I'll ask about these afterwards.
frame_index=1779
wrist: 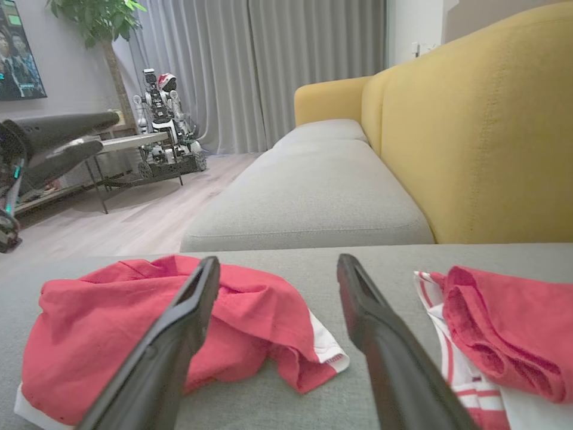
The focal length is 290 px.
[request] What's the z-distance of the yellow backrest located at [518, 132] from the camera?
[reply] ~44.4 cm
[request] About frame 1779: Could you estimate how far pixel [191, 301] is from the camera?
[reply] ~8.7 cm
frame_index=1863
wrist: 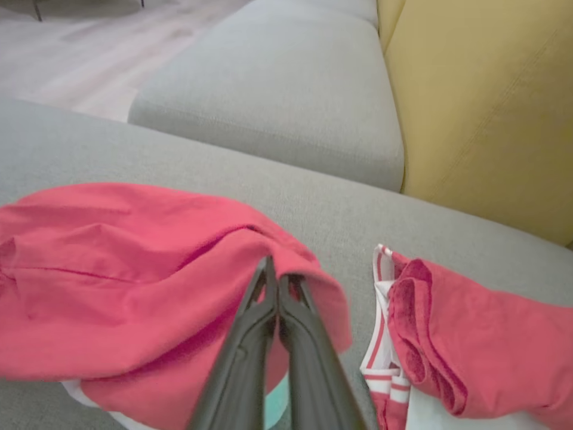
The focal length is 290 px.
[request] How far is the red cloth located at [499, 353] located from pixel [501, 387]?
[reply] ~3.0 cm
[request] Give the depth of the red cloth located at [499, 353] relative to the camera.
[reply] ~22.8 cm
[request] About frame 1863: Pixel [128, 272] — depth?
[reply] ~19.4 cm
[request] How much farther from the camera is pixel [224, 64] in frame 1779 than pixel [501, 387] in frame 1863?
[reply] 313.4 cm
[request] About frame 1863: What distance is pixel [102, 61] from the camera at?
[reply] ~132.1 cm
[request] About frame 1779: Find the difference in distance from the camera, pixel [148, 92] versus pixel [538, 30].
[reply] ~217.5 cm
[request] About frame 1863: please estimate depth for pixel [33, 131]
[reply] ~36.1 cm
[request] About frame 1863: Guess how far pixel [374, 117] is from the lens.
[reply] ~63.2 cm
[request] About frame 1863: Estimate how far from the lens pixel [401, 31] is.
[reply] ~100.1 cm
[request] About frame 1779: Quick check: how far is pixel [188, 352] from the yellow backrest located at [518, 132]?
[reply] ~54.2 cm
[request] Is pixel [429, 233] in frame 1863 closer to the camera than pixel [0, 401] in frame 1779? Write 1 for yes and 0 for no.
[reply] 0
